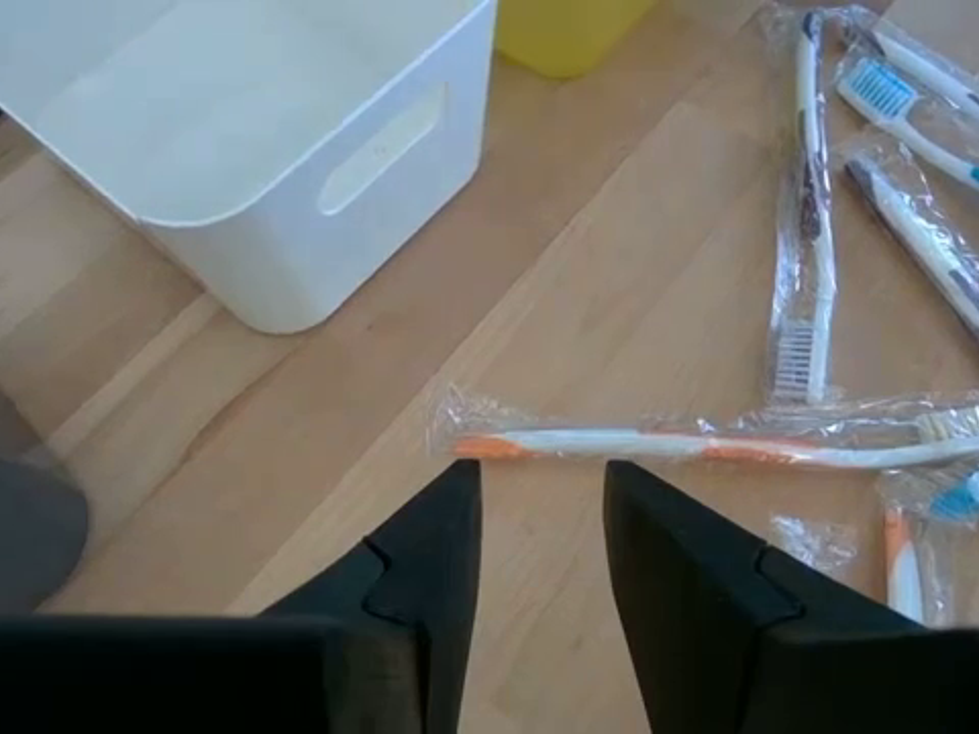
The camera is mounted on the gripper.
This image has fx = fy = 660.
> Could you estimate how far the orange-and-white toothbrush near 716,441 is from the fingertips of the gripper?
12.6 cm
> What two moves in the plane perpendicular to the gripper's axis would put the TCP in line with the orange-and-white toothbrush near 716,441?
6.7 cm right, 3.9 cm down
